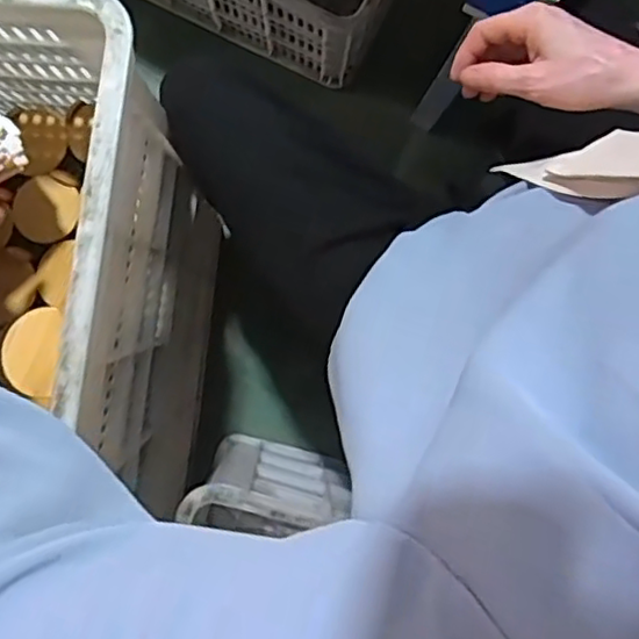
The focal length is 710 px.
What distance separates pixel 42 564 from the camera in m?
0.309

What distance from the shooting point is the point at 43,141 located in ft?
2.184

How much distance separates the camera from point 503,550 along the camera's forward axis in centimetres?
21.2

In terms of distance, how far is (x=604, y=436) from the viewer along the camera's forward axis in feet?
0.761

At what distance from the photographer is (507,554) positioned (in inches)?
8.28

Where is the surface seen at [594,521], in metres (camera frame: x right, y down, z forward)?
(0.073, 0.050, 0.207)

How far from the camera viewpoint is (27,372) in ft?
1.826

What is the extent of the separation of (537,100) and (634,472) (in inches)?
14.01

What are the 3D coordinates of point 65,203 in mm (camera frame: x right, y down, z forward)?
(-249, -117, 677)

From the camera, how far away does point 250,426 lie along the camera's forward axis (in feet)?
3.853

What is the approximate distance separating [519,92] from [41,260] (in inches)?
18.33

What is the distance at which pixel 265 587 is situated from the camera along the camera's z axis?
0.915 feet

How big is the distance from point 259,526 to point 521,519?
612 mm

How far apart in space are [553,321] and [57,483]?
263mm

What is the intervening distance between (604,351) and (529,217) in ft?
0.711

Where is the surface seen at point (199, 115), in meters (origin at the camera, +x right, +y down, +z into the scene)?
(-0.115, -0.197, 0.645)

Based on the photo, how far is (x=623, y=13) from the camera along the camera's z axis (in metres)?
1.105
